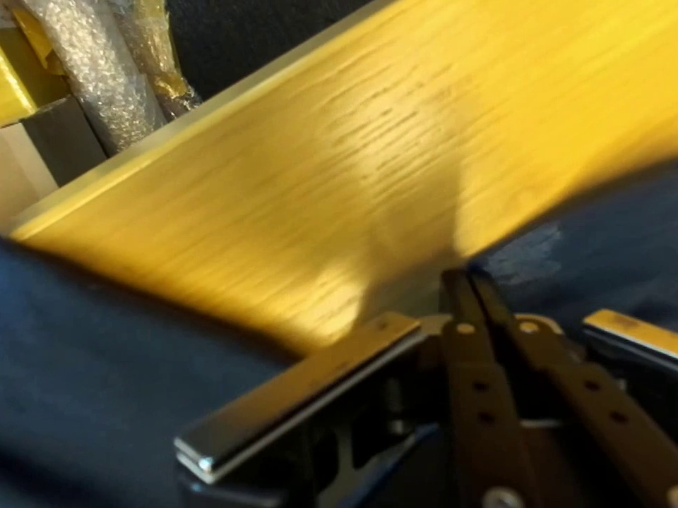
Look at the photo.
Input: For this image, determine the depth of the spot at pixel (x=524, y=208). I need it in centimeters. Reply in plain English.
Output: The camera sees the spot at pixel (x=524, y=208) at a depth of 16.8 cm.
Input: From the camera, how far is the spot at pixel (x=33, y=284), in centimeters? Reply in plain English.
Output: The range from the camera to the spot at pixel (x=33, y=284) is 13.9 cm.
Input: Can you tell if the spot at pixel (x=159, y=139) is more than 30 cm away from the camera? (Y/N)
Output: N.
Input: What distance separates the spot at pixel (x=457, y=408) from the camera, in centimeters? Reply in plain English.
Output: The estimated depth of the spot at pixel (x=457, y=408) from the camera is 9.0 cm.
